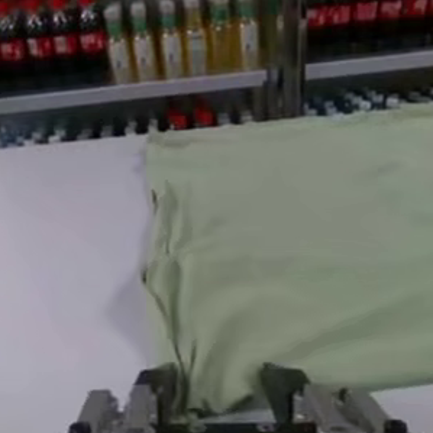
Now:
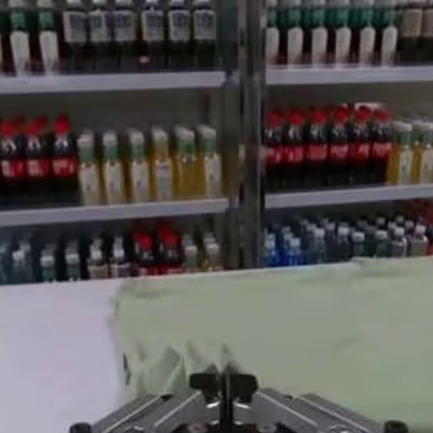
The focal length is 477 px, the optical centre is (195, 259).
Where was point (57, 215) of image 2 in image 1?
[89, 95]
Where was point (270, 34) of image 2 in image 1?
out of view
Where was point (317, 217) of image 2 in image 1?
[364, 90]
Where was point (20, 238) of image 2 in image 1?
[55, 124]
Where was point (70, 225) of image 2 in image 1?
[103, 106]
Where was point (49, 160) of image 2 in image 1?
[77, 35]
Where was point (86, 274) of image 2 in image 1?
hidden
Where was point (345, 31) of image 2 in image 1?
out of view
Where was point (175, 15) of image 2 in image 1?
out of view
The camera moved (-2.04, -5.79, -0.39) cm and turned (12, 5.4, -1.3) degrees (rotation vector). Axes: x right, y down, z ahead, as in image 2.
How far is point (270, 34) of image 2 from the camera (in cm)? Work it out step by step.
In image 1: out of view, so can't triangulate
Estimated depth ≈ 136.2 cm
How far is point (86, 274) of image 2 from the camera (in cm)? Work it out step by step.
In image 1: hidden, so can't triangulate
Estimated depth ≈ 147.5 cm
